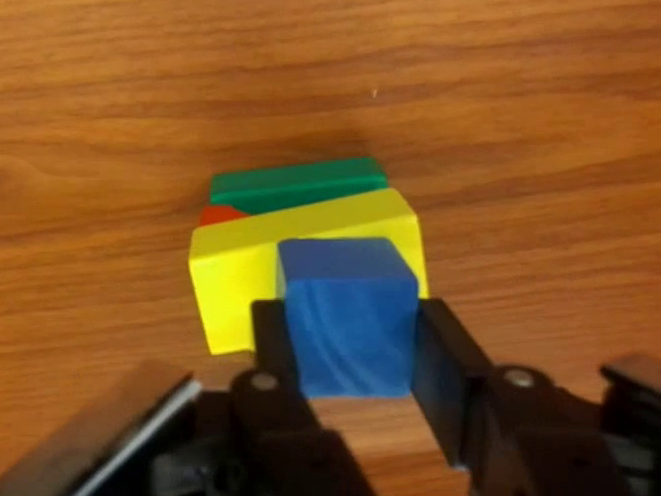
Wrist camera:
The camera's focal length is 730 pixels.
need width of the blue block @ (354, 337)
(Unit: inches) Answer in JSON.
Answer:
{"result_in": 1.1}
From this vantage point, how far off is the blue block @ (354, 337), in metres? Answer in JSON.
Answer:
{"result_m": 0.159}
